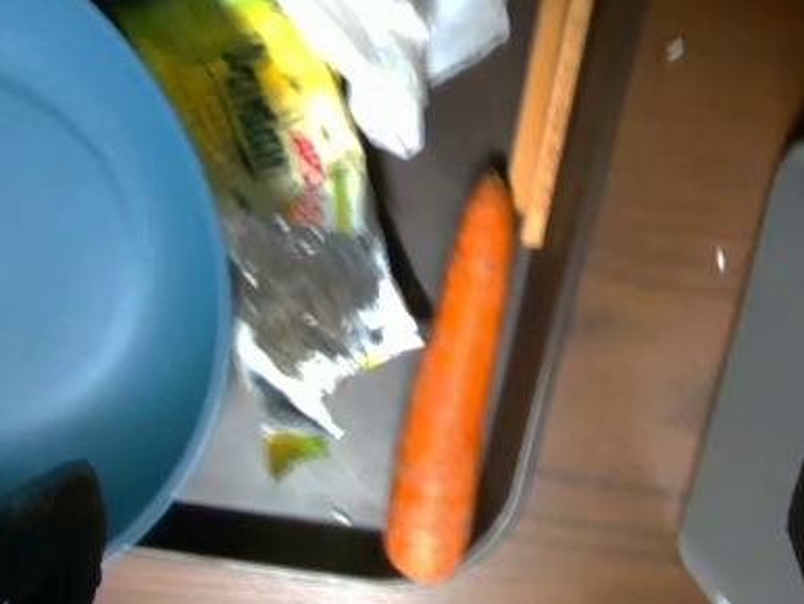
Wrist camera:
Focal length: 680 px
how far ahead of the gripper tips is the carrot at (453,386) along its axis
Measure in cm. Looks like 10.6 centimeters.
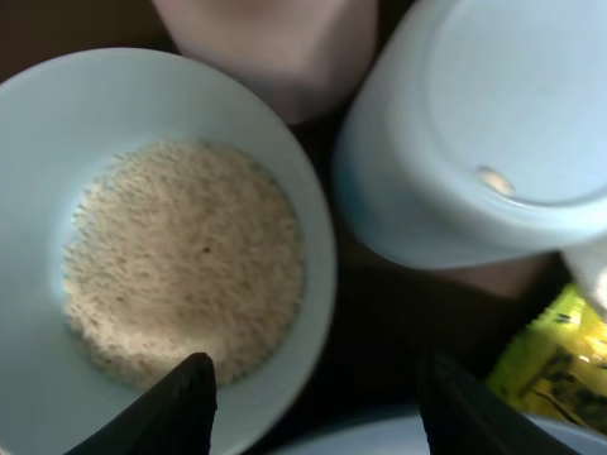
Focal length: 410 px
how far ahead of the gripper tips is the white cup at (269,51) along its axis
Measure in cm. Looks like 4.6 centimeters.
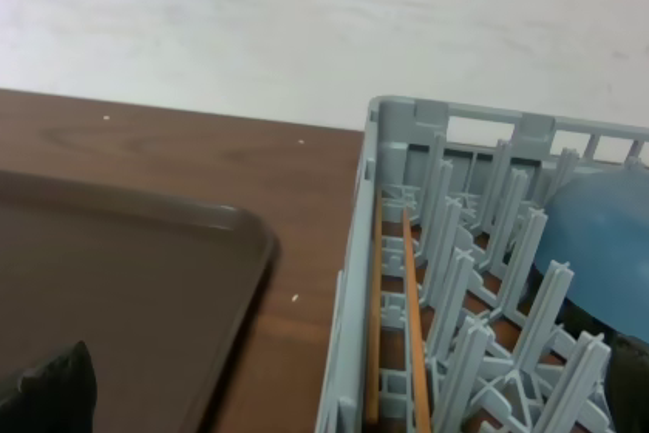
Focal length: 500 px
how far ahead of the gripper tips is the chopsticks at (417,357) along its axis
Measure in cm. Looks like 15.3 centimeters.
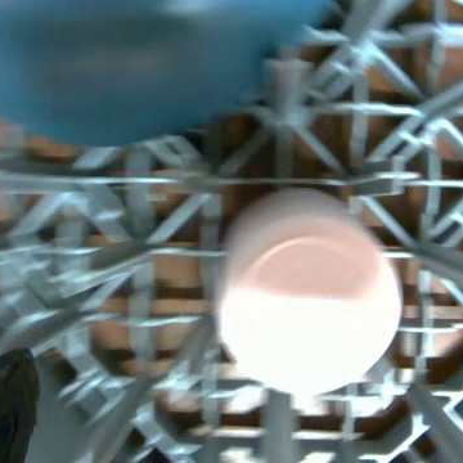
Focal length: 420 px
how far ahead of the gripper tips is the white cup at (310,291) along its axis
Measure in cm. Looks like 4.4 centimeters.
